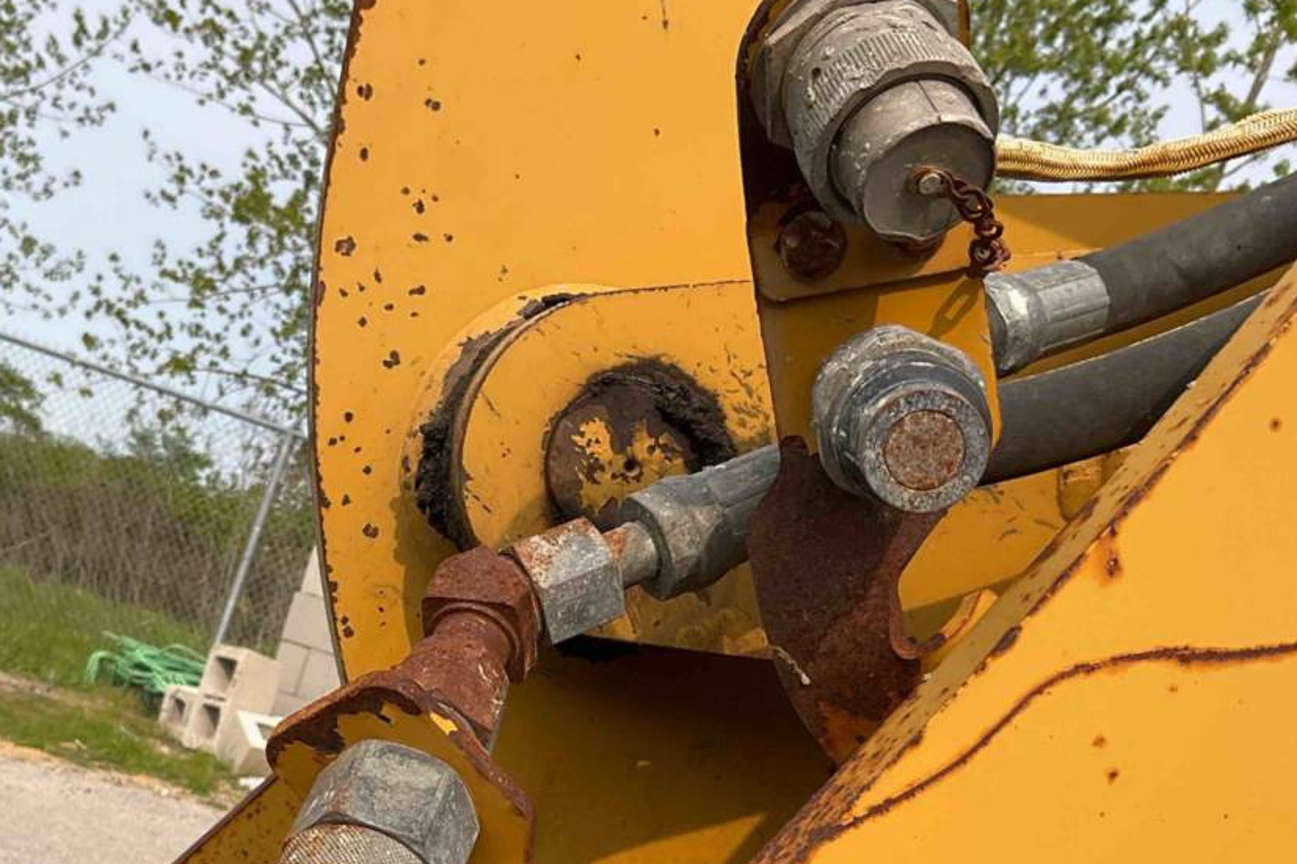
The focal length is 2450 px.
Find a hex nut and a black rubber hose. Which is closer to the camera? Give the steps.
Hex nut: at (904, 421), depth: about 93.1 cm
Black rubber hose: at (1188, 257), depth: about 112.4 cm
Compare the depths: 93.1 < 112.4
Answer: hex nut
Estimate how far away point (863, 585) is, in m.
1.024
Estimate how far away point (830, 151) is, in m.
0.935
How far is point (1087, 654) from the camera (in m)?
0.868
